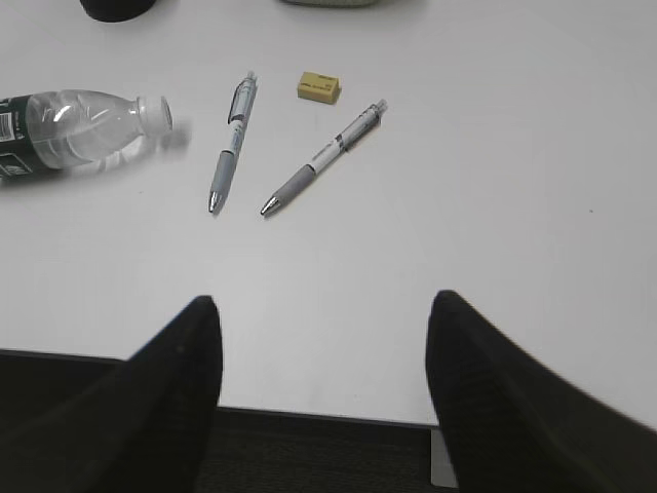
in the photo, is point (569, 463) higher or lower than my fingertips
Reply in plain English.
Point (569, 463) is lower in the photo.
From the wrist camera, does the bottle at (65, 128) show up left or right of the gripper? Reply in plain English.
Looks like left.
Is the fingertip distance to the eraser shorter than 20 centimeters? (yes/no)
No
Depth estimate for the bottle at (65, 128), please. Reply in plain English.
Roughly 37.5 centimeters.
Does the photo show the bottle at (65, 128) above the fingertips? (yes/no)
Yes.
